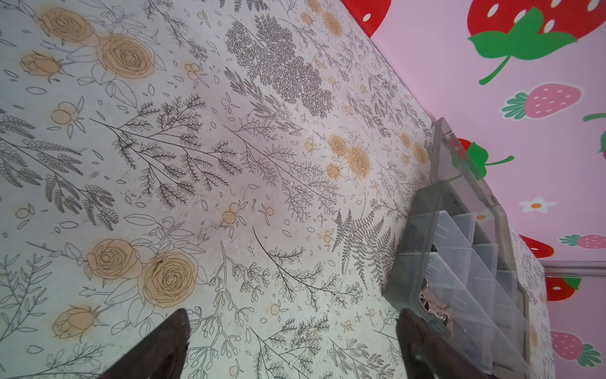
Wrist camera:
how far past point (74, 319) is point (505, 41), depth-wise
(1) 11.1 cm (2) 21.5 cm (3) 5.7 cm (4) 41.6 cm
(2)
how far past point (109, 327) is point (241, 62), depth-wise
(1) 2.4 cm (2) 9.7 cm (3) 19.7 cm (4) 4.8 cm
(2)
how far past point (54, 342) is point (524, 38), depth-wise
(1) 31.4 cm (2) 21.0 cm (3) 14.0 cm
(2)
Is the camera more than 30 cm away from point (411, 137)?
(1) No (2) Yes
(2)
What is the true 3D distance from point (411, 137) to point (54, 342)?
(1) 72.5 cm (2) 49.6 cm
(2)
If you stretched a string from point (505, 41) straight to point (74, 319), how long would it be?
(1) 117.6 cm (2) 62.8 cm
(2)
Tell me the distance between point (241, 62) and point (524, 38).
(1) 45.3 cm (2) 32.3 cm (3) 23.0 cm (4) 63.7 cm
(1)
